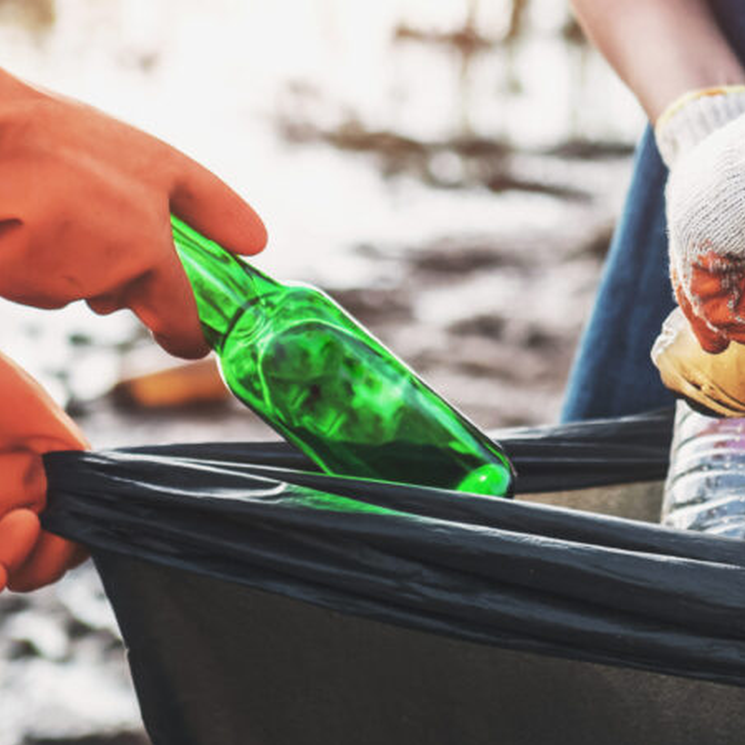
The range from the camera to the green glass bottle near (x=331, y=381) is 96.1 cm.
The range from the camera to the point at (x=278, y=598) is 87.6 cm.
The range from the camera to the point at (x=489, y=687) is 86.0 cm.
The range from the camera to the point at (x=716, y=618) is 82.7 cm.
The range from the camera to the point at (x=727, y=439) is 106.8 cm.
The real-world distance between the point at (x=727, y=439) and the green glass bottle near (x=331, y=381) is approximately 20.1 cm.
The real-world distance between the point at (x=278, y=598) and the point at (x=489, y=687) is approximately 8.8 cm.
